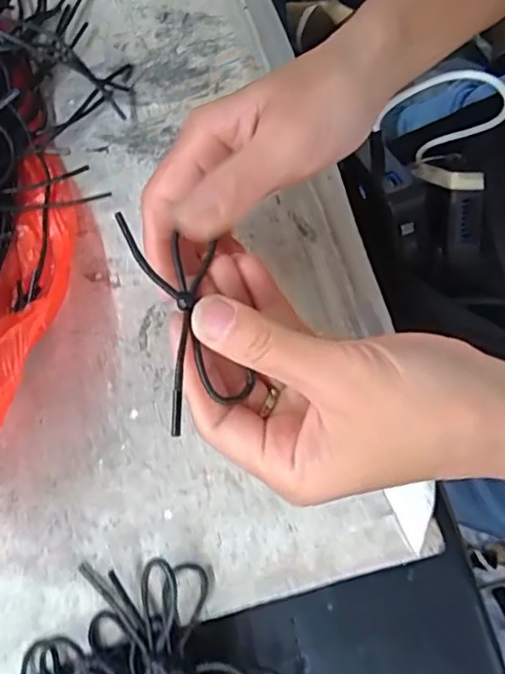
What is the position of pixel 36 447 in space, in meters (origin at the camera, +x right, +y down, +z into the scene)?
(-0.108, 0.053, 0.294)

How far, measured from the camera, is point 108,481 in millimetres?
291

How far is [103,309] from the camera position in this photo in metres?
0.304

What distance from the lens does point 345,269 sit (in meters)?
0.306

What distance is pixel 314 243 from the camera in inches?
12.09

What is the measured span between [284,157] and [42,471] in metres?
0.193

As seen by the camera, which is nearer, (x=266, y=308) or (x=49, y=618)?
(x=266, y=308)

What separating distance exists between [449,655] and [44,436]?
204 millimetres

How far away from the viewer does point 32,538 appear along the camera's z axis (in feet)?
0.943

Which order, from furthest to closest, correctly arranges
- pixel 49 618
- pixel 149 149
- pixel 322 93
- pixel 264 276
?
pixel 149 149 > pixel 49 618 > pixel 264 276 > pixel 322 93

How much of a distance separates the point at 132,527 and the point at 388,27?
0.252 metres

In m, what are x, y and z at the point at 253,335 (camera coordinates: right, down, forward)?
(-0.001, -0.002, 0.212)

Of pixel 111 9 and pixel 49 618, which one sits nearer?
pixel 49 618

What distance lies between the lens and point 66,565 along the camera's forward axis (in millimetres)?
285

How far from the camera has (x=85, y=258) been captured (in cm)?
30.8

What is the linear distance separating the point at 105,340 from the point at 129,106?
0.140 metres

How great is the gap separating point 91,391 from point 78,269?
6.5 cm

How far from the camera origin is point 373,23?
0.784ft

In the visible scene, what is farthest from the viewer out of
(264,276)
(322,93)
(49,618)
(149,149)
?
(149,149)

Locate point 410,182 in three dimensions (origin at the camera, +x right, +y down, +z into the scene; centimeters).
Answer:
(8.6, -8.7, 32.5)

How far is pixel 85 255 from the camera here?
0.309 metres

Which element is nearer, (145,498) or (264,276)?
(264,276)

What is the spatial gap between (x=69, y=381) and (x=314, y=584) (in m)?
0.143
